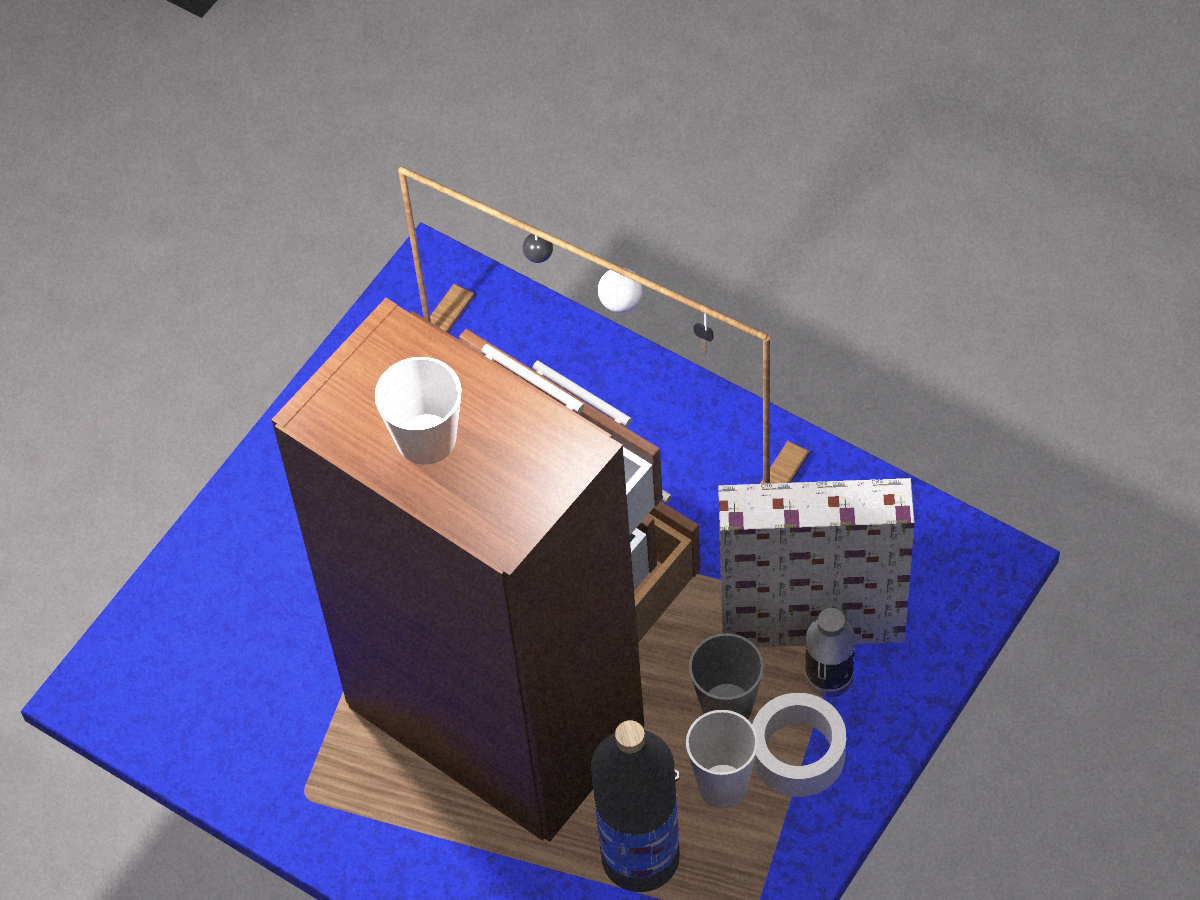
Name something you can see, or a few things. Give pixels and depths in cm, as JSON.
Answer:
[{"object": "cup", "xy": [420, 408], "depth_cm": 294.8}, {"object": "bottle", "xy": [830, 654], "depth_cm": 338.2}]

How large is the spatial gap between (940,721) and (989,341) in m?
1.31

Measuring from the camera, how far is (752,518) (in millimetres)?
3274

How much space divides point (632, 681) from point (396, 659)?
0.890ft

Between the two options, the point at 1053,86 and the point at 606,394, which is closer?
the point at 606,394

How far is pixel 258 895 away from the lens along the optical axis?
422.4cm

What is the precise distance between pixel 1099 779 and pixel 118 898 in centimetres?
139.0

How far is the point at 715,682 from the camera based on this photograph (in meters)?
3.47

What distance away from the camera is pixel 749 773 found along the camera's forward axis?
334.3 centimetres

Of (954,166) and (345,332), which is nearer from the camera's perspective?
(345,332)

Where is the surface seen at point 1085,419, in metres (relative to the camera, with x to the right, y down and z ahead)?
(0.735, -0.046, 4.566)

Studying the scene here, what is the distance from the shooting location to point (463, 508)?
2903 millimetres

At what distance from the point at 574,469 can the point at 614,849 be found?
54.6 cm

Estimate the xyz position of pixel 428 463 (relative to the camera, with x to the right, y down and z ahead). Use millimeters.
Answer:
(-167, 13, 2928)

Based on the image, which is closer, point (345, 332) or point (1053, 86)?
point (345, 332)

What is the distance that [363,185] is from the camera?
4.86 metres

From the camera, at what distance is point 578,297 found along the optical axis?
15.504ft

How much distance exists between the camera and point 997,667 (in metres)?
4.36
